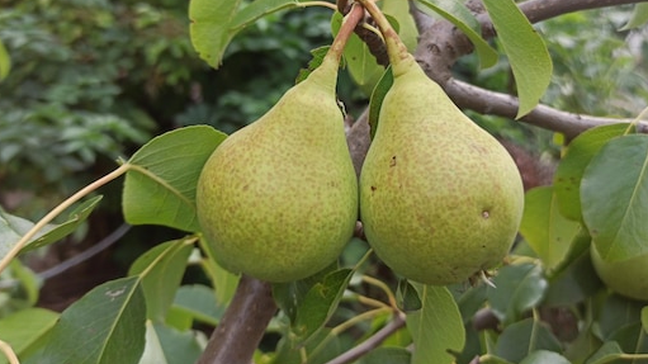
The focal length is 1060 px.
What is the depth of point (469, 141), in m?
0.399
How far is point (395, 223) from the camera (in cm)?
39.4
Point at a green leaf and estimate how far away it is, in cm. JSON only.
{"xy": [518, 43], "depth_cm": 44.6}
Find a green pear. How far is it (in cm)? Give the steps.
Position in the image: (283, 185)
Edge pixels: (250, 274), (336, 53)
Size in the image = √((336 - 250)² + (274 - 53)²) = 237 px
Physical size ≈ 9.1 cm
Distance from the camera = focal length × physical size / size in the image = 1060 × 9.1 / 237 = 40.7 cm
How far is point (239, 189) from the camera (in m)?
0.402
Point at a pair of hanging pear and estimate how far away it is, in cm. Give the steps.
Position in the image: (395, 198)
Edge pixels: (199, 188), (519, 180)
Size in the image = √((519 - 199)² + (188 - 180)²) = 320 px
Physical size ≈ 12.1 cm
Distance from the camera = focal length × physical size / size in the image = 1060 × 12.1 / 320 = 40.1 cm
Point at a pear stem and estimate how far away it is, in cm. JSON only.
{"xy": [383, 26], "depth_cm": 43.1}
